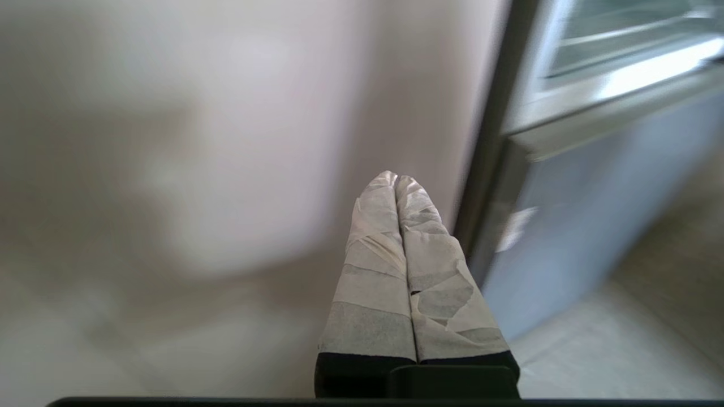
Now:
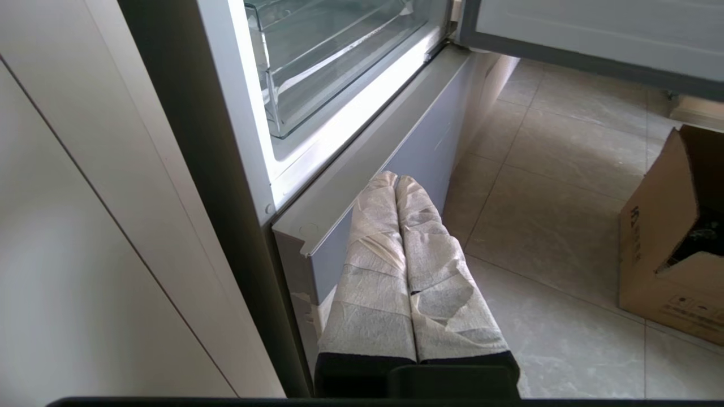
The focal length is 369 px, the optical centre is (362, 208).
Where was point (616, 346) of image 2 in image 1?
[621, 337]
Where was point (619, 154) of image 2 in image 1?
hidden
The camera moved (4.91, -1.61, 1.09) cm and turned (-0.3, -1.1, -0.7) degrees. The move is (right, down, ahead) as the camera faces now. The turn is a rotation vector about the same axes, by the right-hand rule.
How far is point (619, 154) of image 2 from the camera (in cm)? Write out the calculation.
Match in image 1: hidden, so can't triangulate
Depth by eye ≈ 179.2 cm
